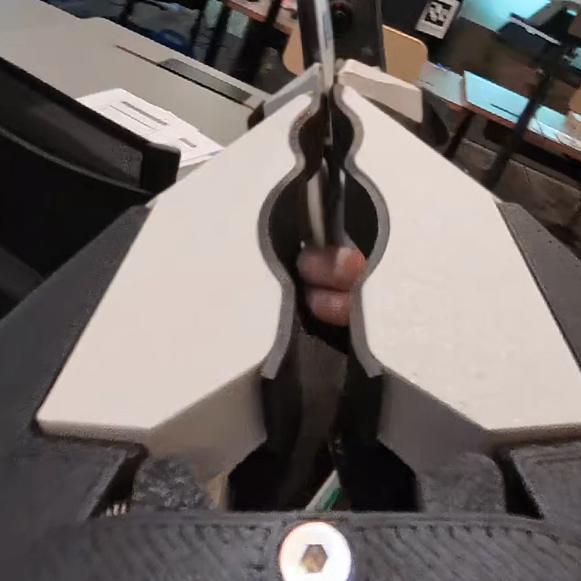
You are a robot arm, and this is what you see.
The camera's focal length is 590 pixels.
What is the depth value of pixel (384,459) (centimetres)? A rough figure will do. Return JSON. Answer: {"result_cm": 51}
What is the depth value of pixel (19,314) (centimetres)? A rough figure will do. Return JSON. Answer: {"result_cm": 8}
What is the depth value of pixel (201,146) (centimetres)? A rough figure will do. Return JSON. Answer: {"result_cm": 123}
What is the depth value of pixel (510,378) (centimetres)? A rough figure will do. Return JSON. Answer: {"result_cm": 7}
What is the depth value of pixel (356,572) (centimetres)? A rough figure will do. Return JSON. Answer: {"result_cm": 6}
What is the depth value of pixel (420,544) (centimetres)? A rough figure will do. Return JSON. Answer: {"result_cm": 6}
